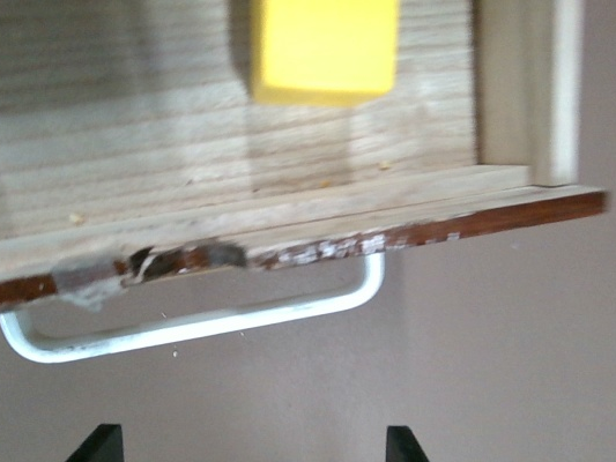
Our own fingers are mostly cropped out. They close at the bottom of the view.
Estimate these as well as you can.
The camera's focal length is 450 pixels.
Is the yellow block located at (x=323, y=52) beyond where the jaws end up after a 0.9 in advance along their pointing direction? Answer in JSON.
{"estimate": true}
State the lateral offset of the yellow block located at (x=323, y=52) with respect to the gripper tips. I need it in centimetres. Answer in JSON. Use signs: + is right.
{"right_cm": 2.8}
